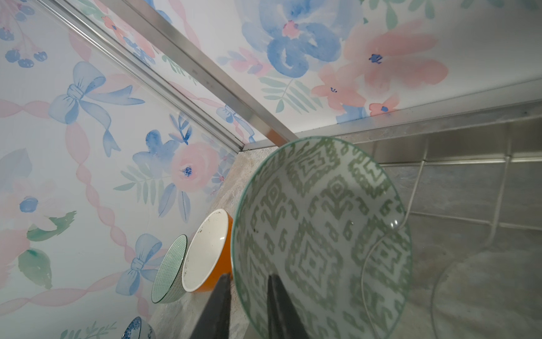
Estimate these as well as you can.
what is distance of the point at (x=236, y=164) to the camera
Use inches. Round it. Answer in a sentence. The depth of the point at (x=236, y=164) is 22 in.
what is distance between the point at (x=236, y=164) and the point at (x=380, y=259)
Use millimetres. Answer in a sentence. The distance from the point at (x=236, y=164) to the point at (x=380, y=259) is 437 mm.
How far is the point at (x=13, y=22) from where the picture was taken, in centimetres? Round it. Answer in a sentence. The point at (x=13, y=22) has a depth from the camera of 37 cm.
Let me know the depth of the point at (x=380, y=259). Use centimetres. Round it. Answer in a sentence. The range from the camera to the point at (x=380, y=259) is 15 cm.
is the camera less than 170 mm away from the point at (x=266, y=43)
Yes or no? no
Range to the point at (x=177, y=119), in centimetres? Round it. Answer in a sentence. From the viewpoint of this photo, the point at (x=177, y=119) is 56 cm away.
